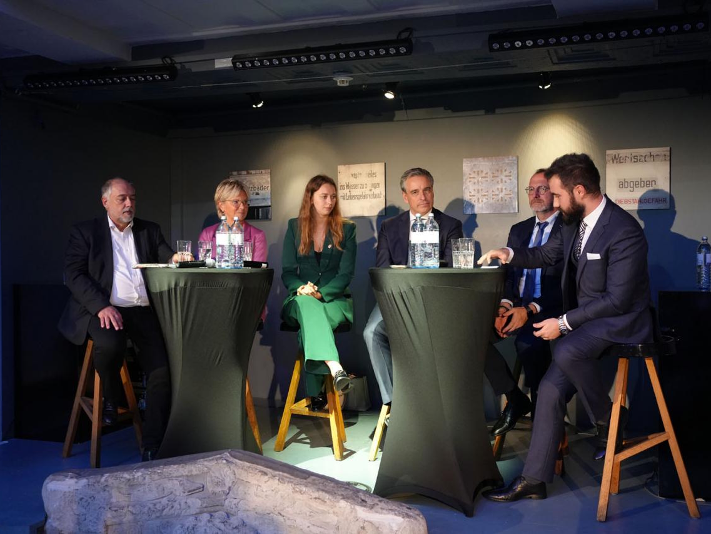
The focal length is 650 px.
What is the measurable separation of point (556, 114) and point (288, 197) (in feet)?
7.68

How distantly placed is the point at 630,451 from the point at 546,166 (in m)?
2.55

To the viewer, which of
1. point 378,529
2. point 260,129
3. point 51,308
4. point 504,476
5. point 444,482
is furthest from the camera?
point 260,129

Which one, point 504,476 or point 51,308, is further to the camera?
point 51,308

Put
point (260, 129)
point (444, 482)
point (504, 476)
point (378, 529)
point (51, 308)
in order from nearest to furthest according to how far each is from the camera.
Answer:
point (378, 529), point (444, 482), point (504, 476), point (51, 308), point (260, 129)

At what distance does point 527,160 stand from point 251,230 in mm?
2162

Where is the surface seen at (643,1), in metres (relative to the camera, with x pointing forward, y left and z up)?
(3.42, -1.53, 1.41)

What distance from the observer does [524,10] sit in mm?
3817

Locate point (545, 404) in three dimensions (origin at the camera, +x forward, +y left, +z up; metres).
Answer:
(3.11, -0.91, -0.66)

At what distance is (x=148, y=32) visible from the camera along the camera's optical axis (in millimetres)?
4350

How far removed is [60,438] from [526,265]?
3271 millimetres

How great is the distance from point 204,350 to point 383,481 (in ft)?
3.56

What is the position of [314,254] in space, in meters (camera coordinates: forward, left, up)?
(4.43, 0.28, 0.08)

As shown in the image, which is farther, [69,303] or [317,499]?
[69,303]

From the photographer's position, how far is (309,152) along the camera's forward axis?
5.65 metres

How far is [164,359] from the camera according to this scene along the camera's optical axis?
4011 millimetres

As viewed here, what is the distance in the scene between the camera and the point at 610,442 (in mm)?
2974

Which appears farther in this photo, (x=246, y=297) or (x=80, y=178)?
(x=80, y=178)

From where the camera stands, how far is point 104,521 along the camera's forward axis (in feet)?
9.30

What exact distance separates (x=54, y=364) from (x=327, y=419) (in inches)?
76.6

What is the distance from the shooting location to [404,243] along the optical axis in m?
4.28

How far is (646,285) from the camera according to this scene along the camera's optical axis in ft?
10.00

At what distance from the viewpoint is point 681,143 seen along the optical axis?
180 inches
